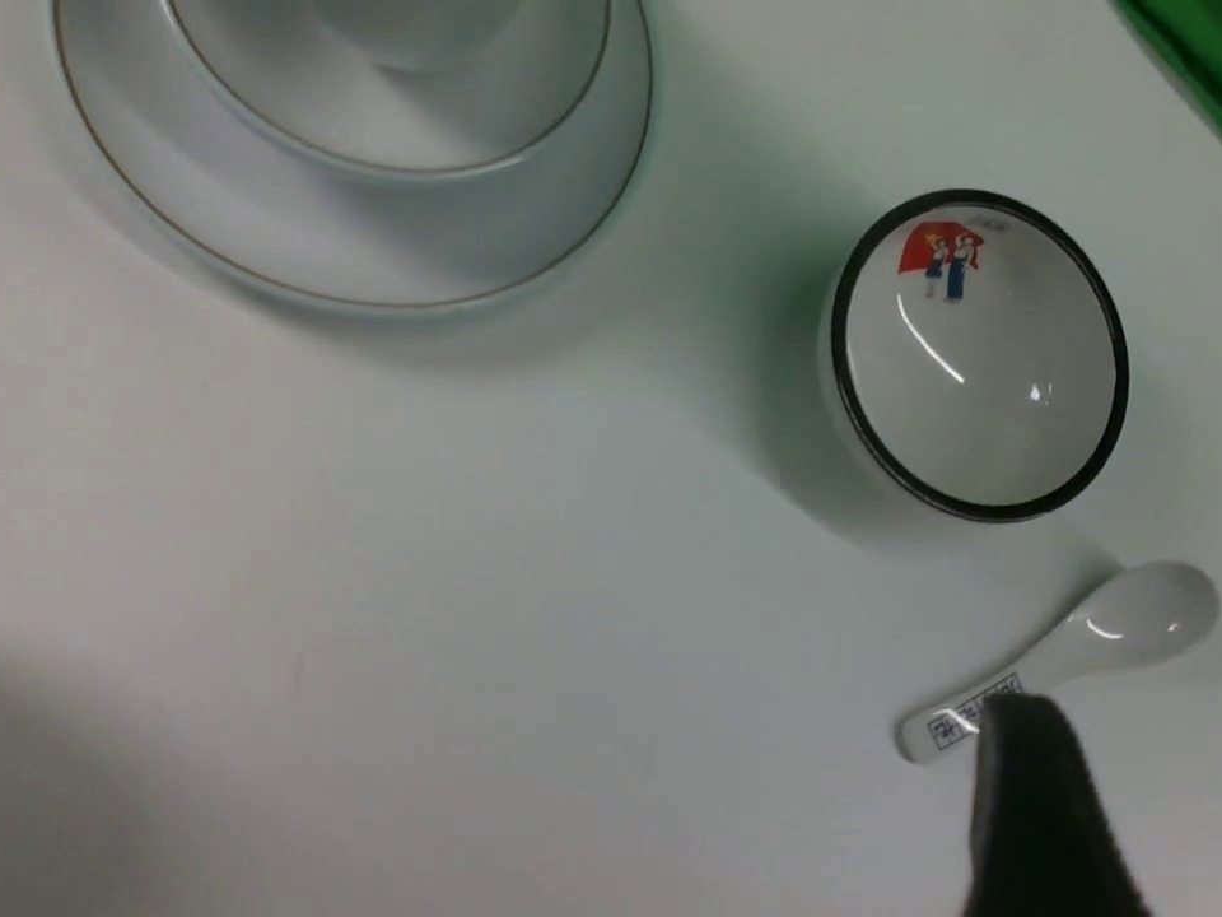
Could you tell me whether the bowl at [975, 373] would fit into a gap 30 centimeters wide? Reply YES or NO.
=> YES
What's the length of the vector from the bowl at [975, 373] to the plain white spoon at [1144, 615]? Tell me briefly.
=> Roughly 12.2 centimeters.
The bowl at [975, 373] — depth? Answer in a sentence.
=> It's 43.6 centimeters away.
